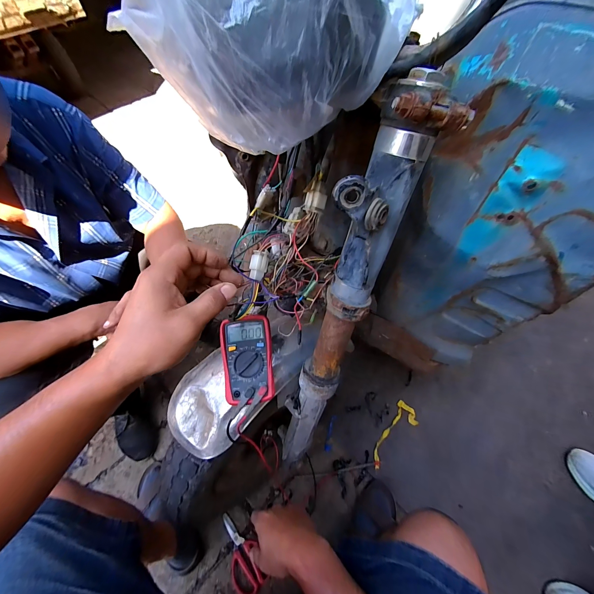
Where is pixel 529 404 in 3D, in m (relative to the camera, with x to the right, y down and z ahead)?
(0.778, 0.360, 0.912)

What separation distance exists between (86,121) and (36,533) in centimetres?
66.0

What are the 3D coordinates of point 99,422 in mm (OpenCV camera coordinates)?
(-182, 116, 251)

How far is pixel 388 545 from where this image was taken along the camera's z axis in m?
0.389

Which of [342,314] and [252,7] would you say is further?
[342,314]

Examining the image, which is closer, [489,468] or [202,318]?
[202,318]

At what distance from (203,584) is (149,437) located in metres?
0.399

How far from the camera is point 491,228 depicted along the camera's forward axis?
0.358m

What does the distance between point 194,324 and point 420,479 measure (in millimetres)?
902

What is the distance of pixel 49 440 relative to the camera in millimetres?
216

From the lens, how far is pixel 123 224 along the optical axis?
2.120 ft

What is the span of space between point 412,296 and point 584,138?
31.5cm

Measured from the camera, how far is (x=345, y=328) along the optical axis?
1.158ft

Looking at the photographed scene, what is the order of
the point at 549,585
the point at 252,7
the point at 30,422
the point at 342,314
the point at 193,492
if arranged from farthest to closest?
the point at 549,585, the point at 193,492, the point at 342,314, the point at 30,422, the point at 252,7

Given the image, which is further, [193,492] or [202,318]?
[193,492]

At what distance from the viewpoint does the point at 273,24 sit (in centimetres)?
14.6

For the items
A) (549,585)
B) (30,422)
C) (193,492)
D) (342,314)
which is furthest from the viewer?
(549,585)

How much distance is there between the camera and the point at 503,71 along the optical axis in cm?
27.6

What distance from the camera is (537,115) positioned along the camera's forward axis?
0.924 ft

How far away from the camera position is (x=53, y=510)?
0.389m

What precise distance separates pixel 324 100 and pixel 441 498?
1.018 meters

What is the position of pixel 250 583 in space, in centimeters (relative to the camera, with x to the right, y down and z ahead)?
(-11.9, 72.9, 69.2)

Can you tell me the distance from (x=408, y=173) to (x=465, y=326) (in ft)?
1.386
